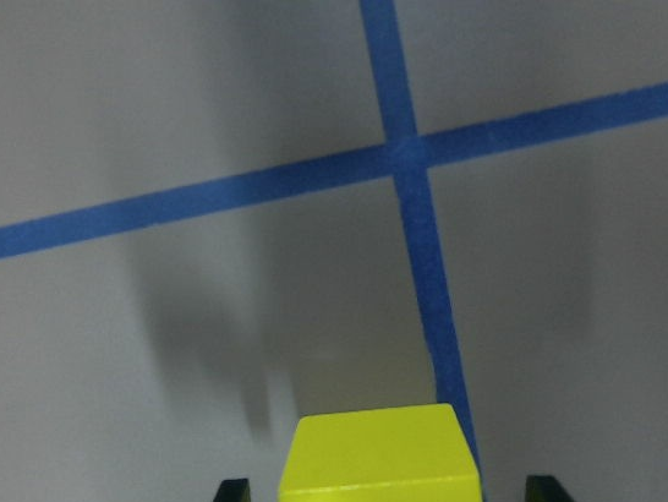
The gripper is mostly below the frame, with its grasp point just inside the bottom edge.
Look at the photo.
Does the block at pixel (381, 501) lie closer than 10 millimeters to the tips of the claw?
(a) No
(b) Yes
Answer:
a
